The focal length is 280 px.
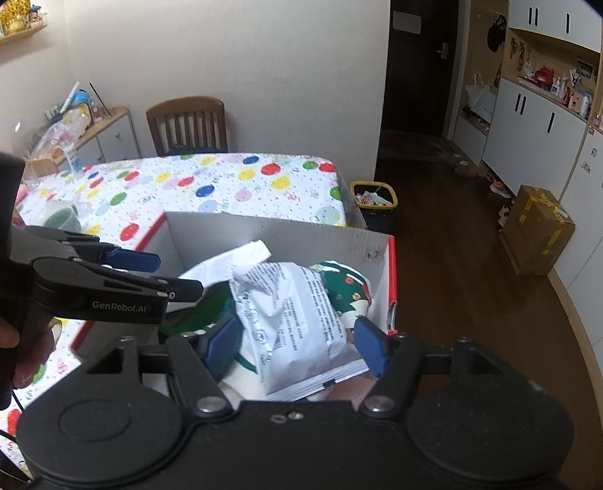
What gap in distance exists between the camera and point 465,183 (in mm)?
2050

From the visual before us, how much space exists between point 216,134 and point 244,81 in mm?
285

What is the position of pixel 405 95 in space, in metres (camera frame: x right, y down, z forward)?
(1.033, -1.495, 2.423)

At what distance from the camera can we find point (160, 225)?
318mm

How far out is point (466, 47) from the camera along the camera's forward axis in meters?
1.873

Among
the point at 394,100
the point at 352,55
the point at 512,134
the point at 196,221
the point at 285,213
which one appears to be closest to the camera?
the point at 196,221

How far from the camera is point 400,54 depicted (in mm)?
2144

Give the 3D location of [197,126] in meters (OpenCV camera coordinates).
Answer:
(-0.501, -0.581, 1.243)

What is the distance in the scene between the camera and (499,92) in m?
1.616

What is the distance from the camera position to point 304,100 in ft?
3.891

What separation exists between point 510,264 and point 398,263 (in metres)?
0.765

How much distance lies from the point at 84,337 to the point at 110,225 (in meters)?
0.365

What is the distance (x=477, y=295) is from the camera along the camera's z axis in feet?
4.065

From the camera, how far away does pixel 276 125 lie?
1.269 m

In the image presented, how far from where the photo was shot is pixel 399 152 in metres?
2.367

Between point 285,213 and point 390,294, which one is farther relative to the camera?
point 285,213

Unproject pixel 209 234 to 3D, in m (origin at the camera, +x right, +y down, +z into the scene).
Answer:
(-0.112, -0.014, 0.335)

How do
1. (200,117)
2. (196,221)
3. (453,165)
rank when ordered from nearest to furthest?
(196,221) → (200,117) → (453,165)

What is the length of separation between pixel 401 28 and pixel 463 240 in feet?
6.665

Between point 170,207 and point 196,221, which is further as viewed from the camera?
point 170,207

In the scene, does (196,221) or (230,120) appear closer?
(196,221)

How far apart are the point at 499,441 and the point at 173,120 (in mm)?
1521

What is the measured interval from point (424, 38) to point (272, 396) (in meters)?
3.034
